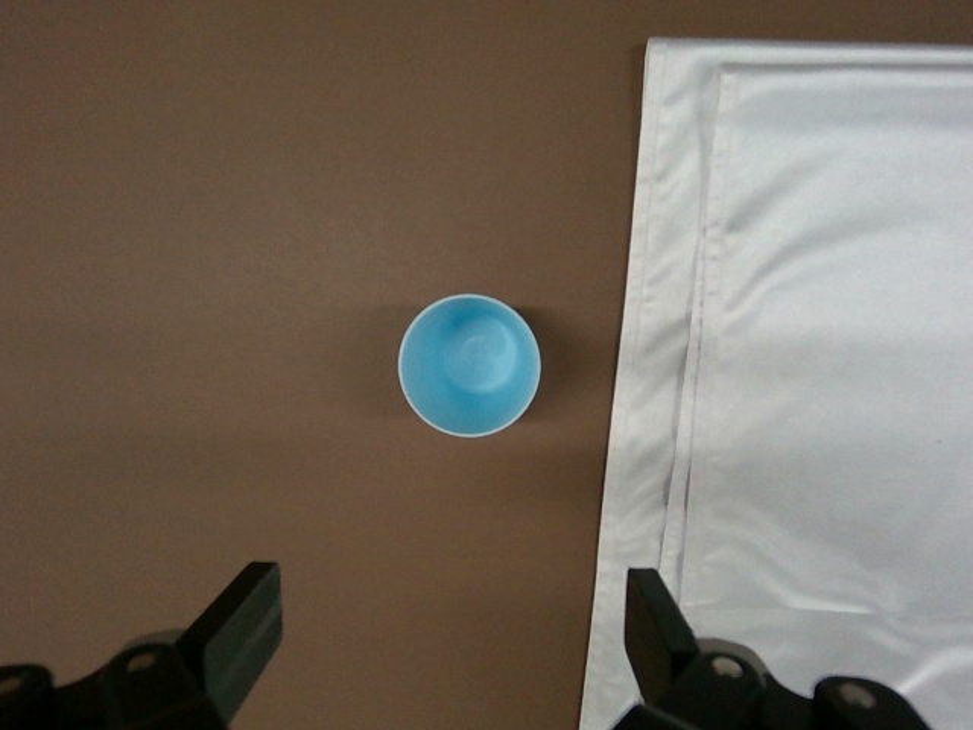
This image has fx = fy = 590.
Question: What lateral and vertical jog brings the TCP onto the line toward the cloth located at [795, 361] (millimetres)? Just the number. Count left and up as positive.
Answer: (-210, 50)

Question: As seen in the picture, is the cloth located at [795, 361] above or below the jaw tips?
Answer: above

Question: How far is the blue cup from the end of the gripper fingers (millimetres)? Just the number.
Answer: 244

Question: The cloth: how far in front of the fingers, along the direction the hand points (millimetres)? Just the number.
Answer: 226

